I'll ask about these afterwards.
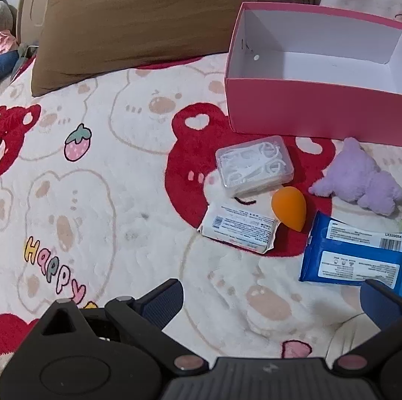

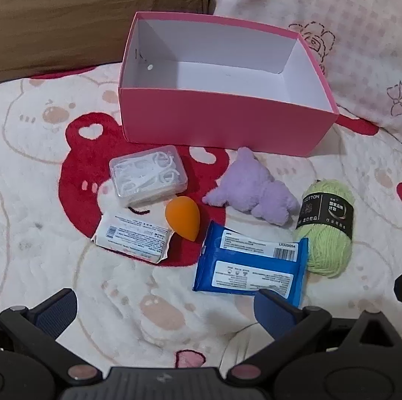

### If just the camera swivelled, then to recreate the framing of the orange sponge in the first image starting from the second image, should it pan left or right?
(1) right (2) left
(2)

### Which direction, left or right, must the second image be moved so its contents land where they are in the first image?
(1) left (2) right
(2)

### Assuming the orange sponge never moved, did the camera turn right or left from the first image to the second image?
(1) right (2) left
(1)

